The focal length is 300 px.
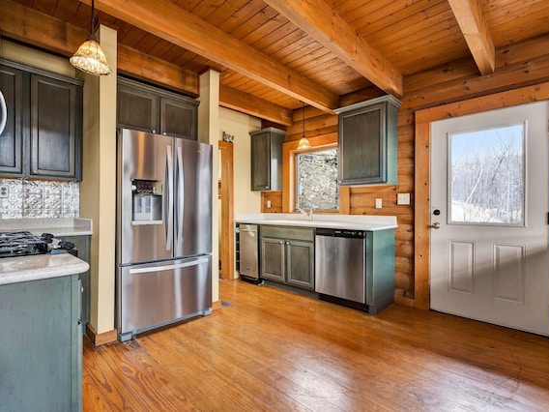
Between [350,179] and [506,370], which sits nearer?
[506,370]

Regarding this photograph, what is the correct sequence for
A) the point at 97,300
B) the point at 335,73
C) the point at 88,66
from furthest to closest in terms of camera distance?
the point at 335,73 > the point at 97,300 > the point at 88,66

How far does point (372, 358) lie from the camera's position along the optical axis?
2244 millimetres

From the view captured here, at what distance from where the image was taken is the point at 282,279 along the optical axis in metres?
3.91

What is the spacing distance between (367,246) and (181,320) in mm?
1991

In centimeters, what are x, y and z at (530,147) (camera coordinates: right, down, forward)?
(223, -51, 274)

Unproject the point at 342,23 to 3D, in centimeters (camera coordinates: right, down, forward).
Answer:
(53, -144, 241)

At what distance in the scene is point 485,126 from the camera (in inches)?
117

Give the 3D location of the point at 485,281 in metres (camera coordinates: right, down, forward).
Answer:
(2.00, 0.72, 2.95)

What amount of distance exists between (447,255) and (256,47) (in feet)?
9.25

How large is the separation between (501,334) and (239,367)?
2.32 metres

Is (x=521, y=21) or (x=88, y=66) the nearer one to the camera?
(x=88, y=66)

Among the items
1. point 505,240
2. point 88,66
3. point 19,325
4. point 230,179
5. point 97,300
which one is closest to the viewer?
point 19,325

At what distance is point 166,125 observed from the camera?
3.02m

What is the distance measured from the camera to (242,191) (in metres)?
4.65

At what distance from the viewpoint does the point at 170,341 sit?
2.45 m

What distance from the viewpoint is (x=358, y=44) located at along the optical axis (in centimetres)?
262

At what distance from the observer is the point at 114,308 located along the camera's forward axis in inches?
96.9

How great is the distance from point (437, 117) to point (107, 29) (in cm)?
321

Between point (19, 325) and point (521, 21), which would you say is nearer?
point (19, 325)

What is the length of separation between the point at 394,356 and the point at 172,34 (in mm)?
2905

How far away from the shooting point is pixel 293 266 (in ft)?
12.4

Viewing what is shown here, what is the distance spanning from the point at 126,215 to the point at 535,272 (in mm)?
3526
